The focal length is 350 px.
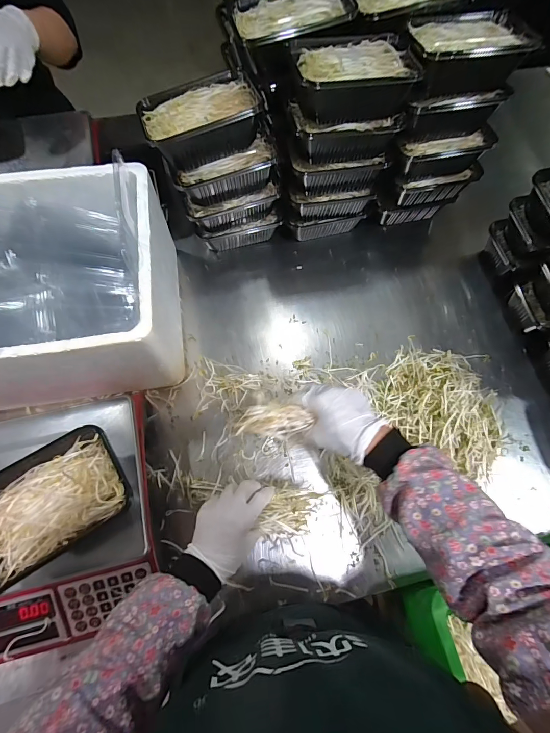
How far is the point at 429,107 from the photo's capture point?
0.553 m

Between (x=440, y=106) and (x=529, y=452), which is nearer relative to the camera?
(x=440, y=106)

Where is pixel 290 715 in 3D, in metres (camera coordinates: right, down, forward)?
(0.011, 0.246, 0.248)

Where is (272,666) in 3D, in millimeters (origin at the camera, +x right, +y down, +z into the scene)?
(-2, 244, 286)

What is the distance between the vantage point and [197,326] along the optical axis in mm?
686

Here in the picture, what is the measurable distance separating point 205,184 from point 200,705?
637 millimetres

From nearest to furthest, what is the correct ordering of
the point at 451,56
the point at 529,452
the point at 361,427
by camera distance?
the point at 361,427, the point at 451,56, the point at 529,452

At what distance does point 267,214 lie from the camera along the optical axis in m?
0.698

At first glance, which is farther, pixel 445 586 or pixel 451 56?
pixel 451 56

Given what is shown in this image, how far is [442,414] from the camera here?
60.3 cm

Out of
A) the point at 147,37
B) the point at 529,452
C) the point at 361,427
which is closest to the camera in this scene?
the point at 361,427

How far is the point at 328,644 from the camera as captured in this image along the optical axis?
12.83 inches

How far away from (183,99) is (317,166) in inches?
8.97

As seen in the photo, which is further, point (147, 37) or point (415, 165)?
point (147, 37)

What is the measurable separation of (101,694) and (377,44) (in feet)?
2.791

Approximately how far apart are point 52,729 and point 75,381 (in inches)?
15.22

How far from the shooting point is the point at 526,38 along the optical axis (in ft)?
1.678

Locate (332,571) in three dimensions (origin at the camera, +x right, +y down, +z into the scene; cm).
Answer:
(8.9, 31.3, 53.9)

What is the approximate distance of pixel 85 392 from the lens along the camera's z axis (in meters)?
0.591

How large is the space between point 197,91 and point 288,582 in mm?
765

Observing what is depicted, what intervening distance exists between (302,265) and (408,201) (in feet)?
0.798

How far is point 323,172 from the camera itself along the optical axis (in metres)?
0.604

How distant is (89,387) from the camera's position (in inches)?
22.56
